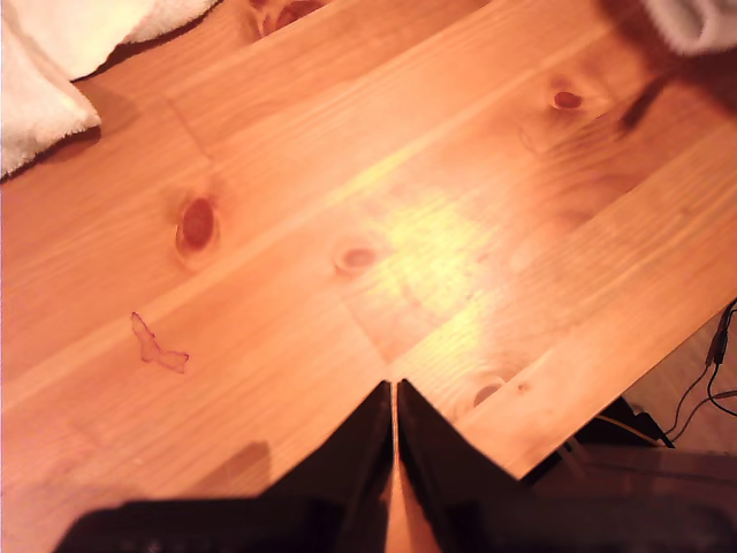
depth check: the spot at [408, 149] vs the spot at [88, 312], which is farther The spot at [408, 149]
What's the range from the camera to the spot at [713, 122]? 32.4 cm
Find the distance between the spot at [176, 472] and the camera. 24.7 cm
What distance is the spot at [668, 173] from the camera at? 31.3 cm
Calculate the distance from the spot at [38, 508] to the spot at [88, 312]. 9.1 cm
